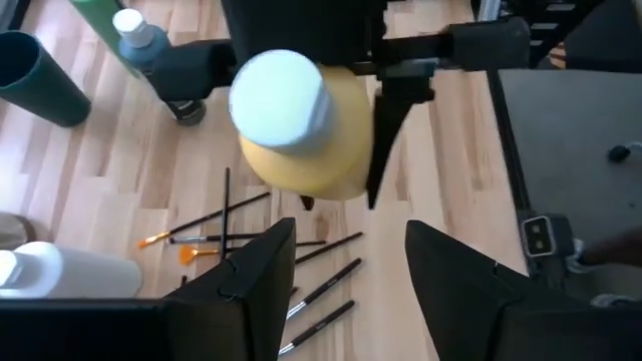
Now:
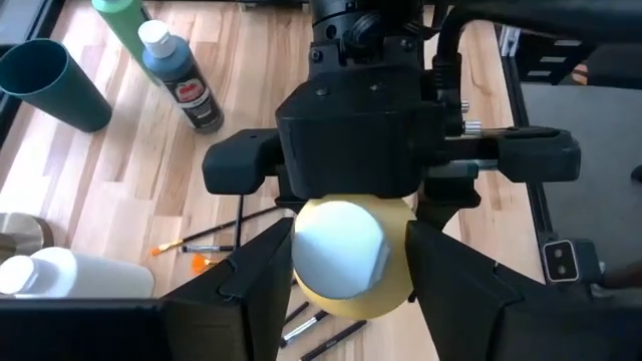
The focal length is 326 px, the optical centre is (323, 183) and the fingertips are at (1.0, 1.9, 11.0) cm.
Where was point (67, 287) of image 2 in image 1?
[52, 282]
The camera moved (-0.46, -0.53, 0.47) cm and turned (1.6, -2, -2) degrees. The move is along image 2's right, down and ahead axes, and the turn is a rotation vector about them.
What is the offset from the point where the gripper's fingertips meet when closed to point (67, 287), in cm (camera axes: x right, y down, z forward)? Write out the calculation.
In image 1: (52, 282)
Lens distortion: small
Without the rotation = (52, 282) rotated by (-1.6, 2, 2) degrees = (65, 280)
Disparity in y = 280 - 287 = -7 px, too small to triangulate
Estimated depth ≈ 25.8 cm
Right of the camera ≈ -20.5 cm
Down from the camera ≈ 8.4 cm
Offset = (right, down, depth) - fingertips = (-20.5, 8.4, 25.8) - (1.0, 1.9, 11.0) = (-21.5, 6.5, 14.8) cm
Would closing now pinch that exact spot? no
